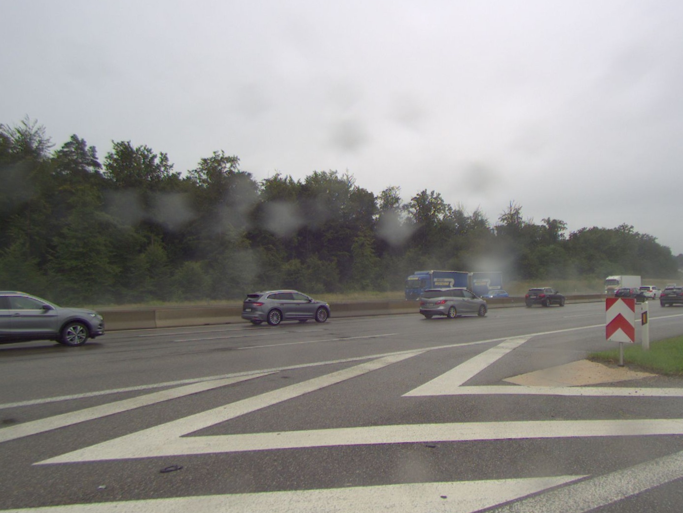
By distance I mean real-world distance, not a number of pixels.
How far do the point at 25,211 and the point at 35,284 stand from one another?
63.5ft

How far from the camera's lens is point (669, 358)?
326 inches

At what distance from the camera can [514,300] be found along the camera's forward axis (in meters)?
42.0

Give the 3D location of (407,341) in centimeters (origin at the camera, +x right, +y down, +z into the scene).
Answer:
(161, 199, 1171)

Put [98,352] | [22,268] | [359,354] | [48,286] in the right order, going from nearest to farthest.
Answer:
[359,354] < [98,352] < [22,268] < [48,286]

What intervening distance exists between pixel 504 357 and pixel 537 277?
163cm

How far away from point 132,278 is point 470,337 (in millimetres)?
63687

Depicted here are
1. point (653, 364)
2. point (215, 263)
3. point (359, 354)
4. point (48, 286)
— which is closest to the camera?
point (653, 364)

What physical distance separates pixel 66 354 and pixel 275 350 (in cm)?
478

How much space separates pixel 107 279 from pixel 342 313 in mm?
44874

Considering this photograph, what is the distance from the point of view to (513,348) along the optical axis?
32.5ft

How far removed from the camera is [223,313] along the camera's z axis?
2490 cm

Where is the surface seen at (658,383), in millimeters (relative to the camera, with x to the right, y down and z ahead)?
(4598, 1774, 6893)

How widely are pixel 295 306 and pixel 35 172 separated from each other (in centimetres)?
7067

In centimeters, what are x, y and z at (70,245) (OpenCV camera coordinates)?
(-3329, -128, 6035)

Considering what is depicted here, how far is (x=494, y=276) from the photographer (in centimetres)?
6870

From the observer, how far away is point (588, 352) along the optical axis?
876 cm

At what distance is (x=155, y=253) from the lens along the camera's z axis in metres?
71.3

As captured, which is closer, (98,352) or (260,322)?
(98,352)

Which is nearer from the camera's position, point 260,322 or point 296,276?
point 260,322

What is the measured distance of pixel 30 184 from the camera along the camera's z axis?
73.9m

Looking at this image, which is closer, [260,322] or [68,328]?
[68,328]

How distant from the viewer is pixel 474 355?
9.15 metres
